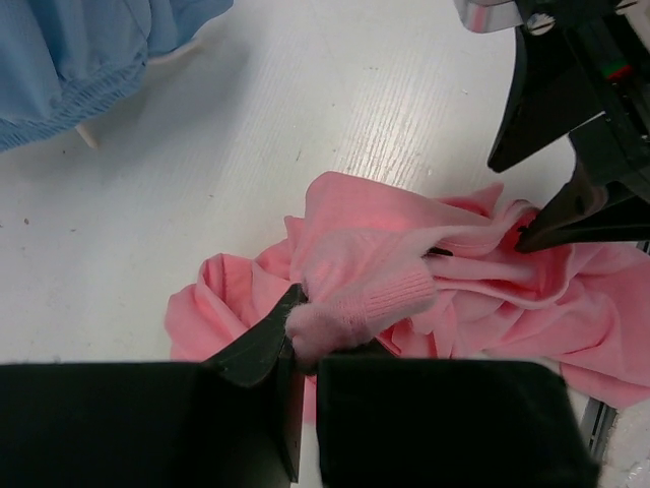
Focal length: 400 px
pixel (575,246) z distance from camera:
23.1 cm.
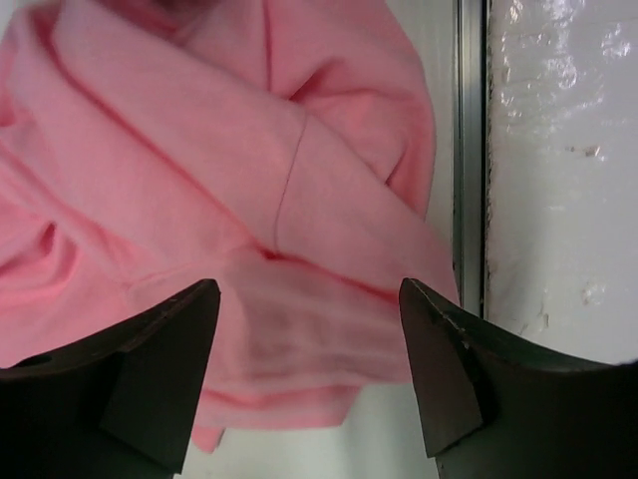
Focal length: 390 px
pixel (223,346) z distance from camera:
19.6 cm.
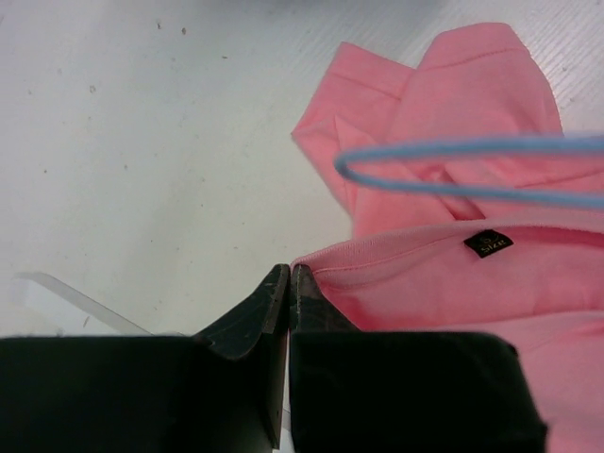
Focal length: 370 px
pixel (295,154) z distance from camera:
28.0 cm.
